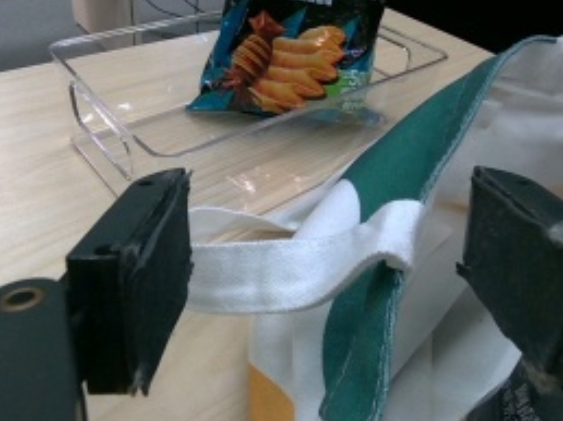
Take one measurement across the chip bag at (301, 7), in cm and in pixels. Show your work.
Actual span ≈ 12.0 cm
Endpoints: (225, 2), (381, 13)
Apparent span = √((381 − 225)² + (13 − 2)²) = 156 px
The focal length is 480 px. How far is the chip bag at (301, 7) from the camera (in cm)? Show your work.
Depth = focal length × actual span ÷ apparent span = 480 × 12.0 ÷ 156 = 36.9 cm
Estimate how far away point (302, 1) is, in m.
0.34
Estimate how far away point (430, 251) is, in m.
0.29
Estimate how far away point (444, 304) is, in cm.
26.1
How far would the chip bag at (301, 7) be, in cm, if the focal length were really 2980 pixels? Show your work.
Depth = focal length × actual span ÷ apparent span = 2980 × 12.0 ÷ 156 = 229.2 cm
